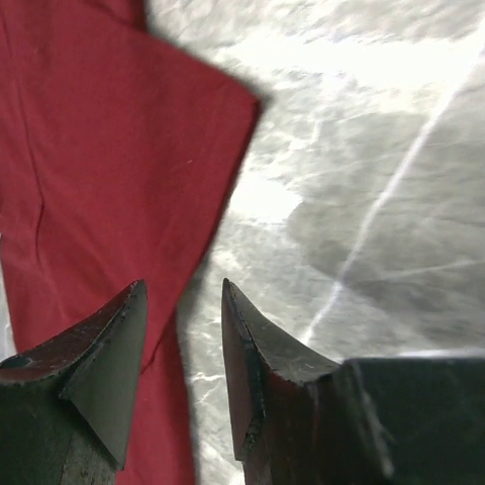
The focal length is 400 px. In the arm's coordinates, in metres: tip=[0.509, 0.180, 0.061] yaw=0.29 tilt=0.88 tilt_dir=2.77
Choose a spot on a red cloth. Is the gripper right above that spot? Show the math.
Red cloth: at (111, 138)
Going straight down, the gripper lands at: (251, 256)
Error right in the picture ~ -0.092 m
Error up in the picture ~ 0.043 m
Picture right, in the arm's axes = (cos(yaw), sin(yaw)) = (cos(0.29), sin(0.29)) = (0.958, 0.286)
Picture up, in the arm's axes = (-sin(yaw), cos(yaw)) = (-0.286, 0.958)
Move = error right * picture right + error up * picture up = -0.092 * (0.958, 0.286) + 0.043 * (-0.286, 0.958) = (-0.100, 0.015) m
New position = tip + move = (0.509, 0.180) + (-0.100, 0.015) = (0.409, 0.195) m
Distance to move = sqrt((-0.100)**2 + 0.015**2) = 0.101 m
Lined up (within 0.02 m)? 0.101 >= 0.02, so no
